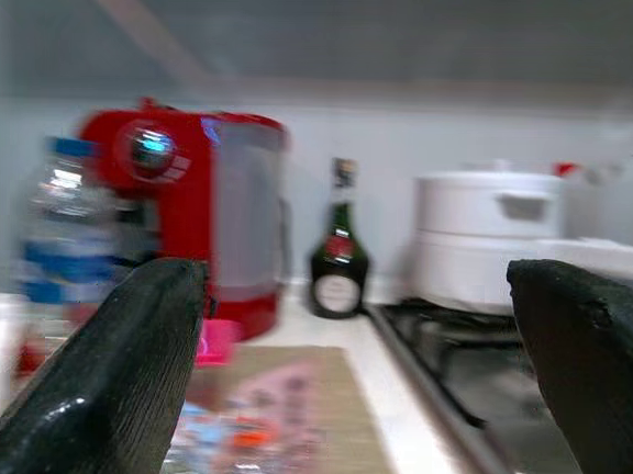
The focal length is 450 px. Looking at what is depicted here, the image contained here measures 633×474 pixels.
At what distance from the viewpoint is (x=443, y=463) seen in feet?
0.997

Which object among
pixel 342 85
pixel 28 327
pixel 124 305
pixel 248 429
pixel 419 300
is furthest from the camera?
pixel 342 85

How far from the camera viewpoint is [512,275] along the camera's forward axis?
0.100 meters

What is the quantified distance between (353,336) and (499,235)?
0.222 metres

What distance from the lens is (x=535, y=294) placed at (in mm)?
89

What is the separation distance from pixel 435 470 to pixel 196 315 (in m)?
0.269

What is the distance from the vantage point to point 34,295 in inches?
11.89

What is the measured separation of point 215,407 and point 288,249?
43.8cm

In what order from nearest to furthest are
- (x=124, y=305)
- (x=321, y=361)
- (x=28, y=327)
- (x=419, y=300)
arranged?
(x=124, y=305)
(x=28, y=327)
(x=321, y=361)
(x=419, y=300)

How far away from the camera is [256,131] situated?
1.747 ft

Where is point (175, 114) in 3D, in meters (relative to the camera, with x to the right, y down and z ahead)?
(-0.165, -0.143, 0.514)

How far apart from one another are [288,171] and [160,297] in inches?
26.89

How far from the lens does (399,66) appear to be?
76.8cm

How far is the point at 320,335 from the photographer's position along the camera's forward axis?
0.584 meters

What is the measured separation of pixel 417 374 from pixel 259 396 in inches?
8.47

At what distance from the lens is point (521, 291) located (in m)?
0.096

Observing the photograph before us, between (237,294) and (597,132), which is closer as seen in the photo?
(237,294)

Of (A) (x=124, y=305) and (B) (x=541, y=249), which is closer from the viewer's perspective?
(A) (x=124, y=305)

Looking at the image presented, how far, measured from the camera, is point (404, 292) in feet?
2.461

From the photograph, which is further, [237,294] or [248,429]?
[237,294]

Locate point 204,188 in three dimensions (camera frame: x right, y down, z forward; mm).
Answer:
(-132, -58, 522)

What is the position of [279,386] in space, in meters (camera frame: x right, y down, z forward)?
(-0.022, 0.088, 0.262)

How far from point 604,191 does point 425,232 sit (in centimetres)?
25.2
